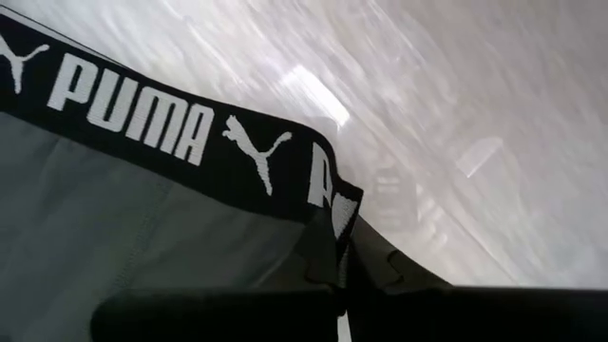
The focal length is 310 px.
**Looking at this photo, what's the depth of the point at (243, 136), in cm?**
14.1

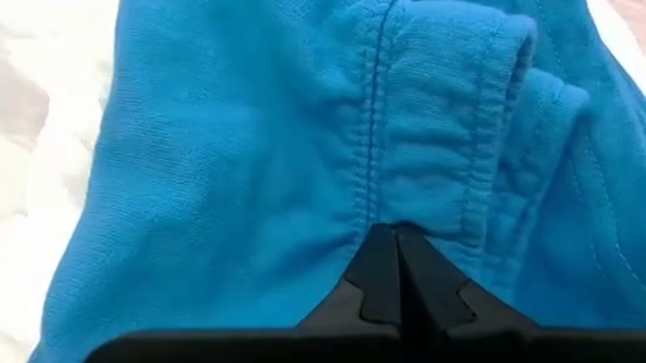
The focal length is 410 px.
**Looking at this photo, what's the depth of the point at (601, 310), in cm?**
11.3

